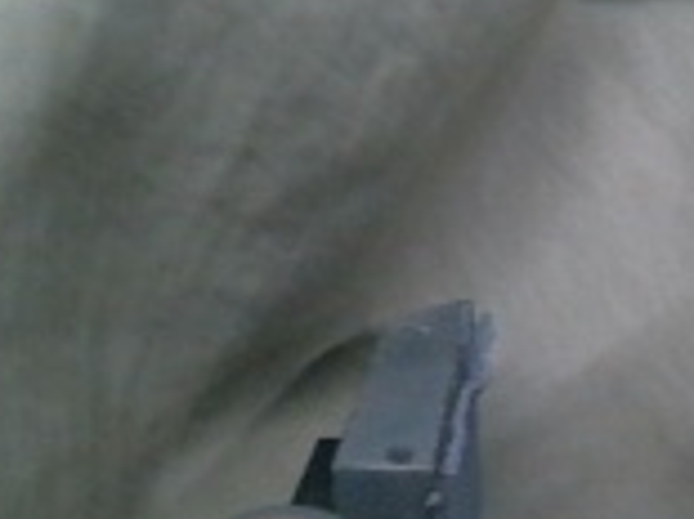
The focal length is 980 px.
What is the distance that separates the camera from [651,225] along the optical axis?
0.124 m

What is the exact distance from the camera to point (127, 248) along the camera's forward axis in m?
0.094

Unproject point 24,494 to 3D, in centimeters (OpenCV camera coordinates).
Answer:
(-2.8, 2.1, 9.1)

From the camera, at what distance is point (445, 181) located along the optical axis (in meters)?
0.124

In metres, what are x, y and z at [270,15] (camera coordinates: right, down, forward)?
(-0.008, -0.027, 0.115)

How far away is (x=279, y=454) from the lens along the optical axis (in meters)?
0.096

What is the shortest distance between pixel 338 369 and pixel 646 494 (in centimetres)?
3.4

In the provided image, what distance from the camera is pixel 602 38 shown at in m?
0.153

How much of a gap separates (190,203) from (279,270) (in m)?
0.012

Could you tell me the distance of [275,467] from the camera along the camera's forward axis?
95 mm

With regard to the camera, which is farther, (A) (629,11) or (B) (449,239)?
(A) (629,11)

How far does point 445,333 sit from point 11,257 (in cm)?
4.1

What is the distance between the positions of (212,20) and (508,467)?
58 millimetres

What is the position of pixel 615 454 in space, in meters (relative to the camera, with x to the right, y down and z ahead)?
(0.027, 0.020, 0.095)

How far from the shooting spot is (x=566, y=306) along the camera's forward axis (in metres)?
0.112

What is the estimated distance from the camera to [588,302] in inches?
4.37

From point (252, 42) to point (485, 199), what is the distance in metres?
0.038

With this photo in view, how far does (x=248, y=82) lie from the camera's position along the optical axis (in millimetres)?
115

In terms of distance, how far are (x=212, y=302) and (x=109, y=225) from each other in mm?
11
